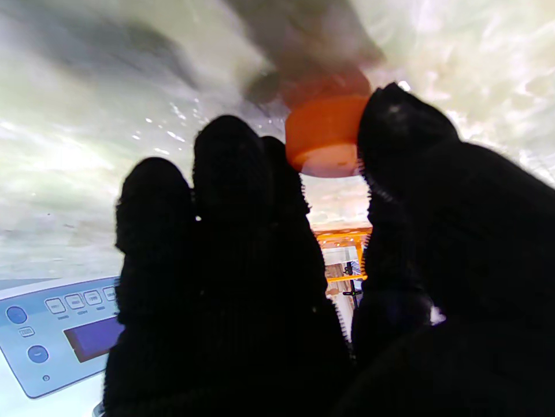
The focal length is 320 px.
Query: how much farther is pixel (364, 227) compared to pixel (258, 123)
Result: About 242 millimeters.
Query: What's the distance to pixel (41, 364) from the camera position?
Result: About 526 millimeters.
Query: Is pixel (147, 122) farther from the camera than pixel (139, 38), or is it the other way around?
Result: Pixel (147, 122).
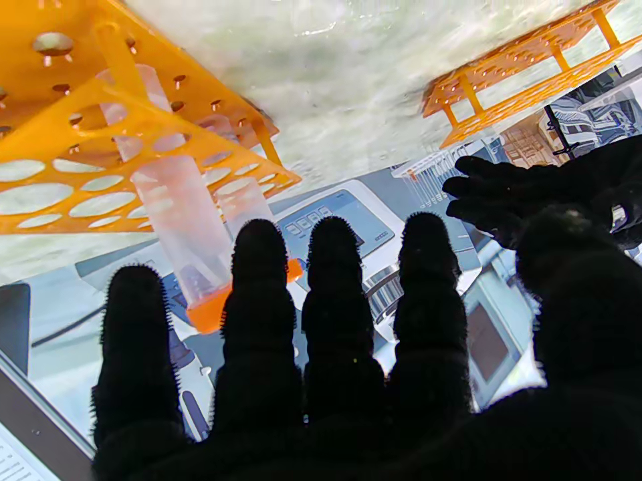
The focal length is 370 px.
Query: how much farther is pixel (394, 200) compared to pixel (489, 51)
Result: About 642 millimeters.
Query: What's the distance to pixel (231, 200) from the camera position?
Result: About 230 millimeters.
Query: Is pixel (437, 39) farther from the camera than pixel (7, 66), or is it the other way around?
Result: Pixel (437, 39).
